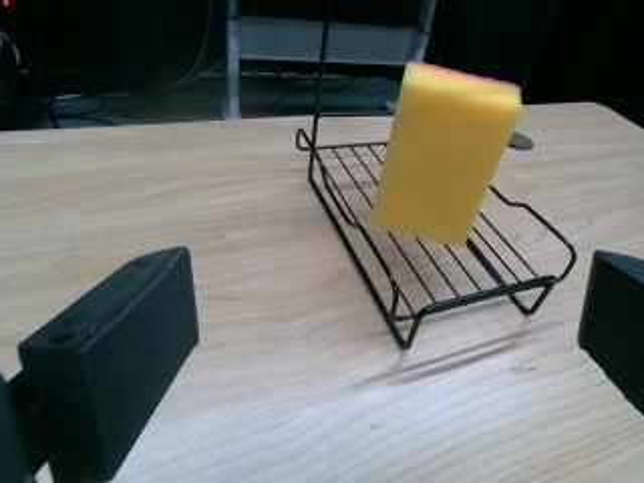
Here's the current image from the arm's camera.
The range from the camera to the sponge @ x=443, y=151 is 10.3 inches.
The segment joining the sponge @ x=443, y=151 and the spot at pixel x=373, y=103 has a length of 74.1 inches.
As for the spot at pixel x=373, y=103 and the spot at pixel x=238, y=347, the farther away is the spot at pixel x=373, y=103.
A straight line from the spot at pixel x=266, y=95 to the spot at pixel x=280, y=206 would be 67.0 inches long.
